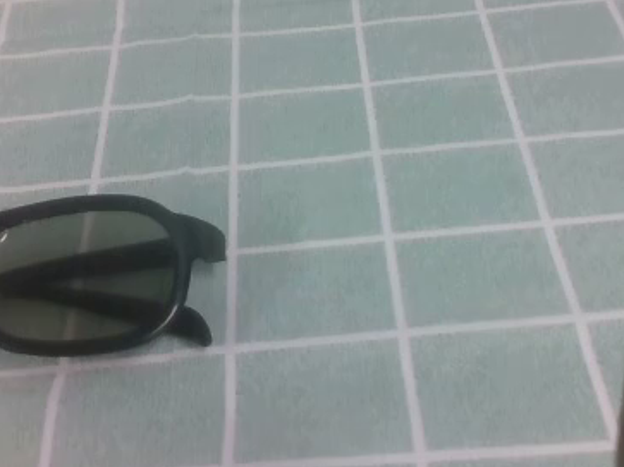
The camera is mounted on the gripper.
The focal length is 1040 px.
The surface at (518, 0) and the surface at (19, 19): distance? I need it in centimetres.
About 21.6 cm.
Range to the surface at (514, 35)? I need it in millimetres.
About 415 mm.
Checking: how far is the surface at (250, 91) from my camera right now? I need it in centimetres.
About 40.4 cm.
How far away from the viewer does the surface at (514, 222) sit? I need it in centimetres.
About 33.9 cm.
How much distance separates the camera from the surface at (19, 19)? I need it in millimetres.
About 458 mm.
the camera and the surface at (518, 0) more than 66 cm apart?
No.
